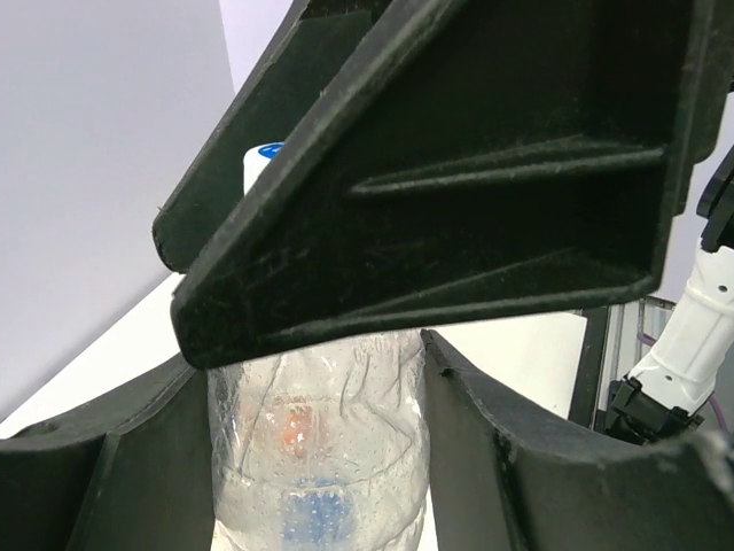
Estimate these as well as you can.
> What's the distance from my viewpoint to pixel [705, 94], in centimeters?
From the lens, pixel [705, 94] is about 8.4 centimeters away.
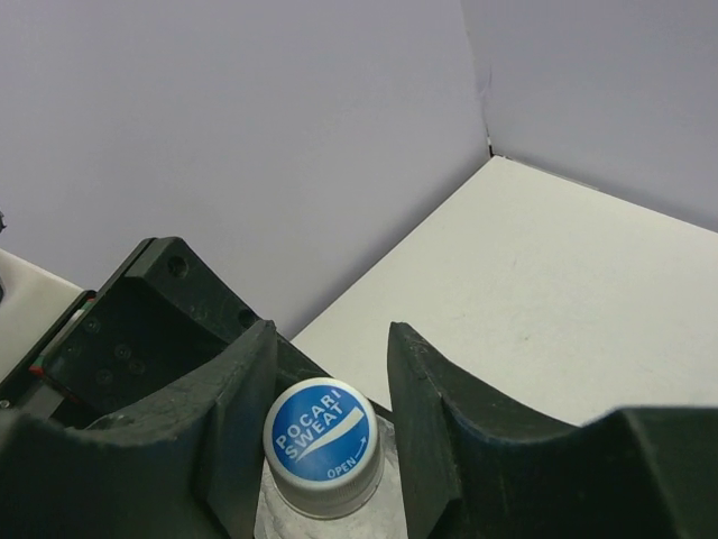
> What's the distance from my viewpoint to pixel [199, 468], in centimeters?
From the lens, pixel [199, 468] is about 6.5 centimeters away.
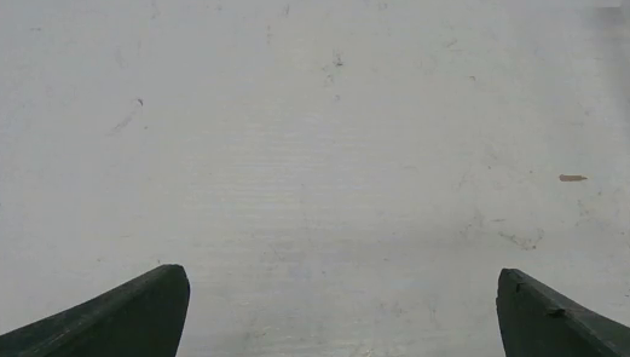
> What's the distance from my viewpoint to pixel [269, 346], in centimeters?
From the lens, pixel [269, 346] is about 19.6 centimeters away.
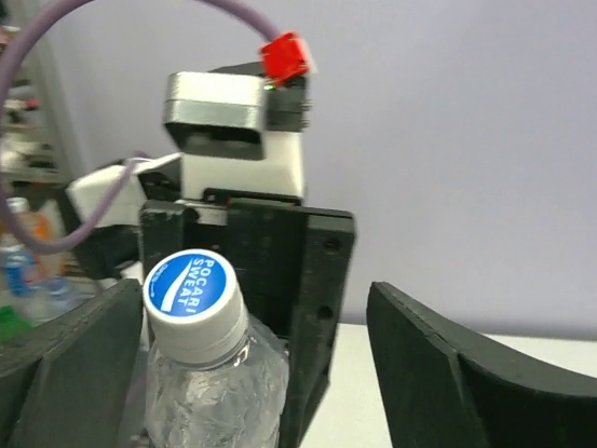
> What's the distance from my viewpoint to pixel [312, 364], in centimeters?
From the lens, pixel [312, 364] is about 21.0 centimeters away.
